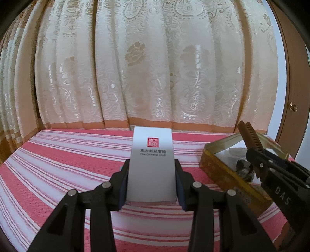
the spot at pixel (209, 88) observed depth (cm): 33
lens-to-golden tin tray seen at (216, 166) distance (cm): 20
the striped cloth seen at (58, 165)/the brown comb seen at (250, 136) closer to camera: brown comb
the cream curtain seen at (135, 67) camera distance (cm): 33
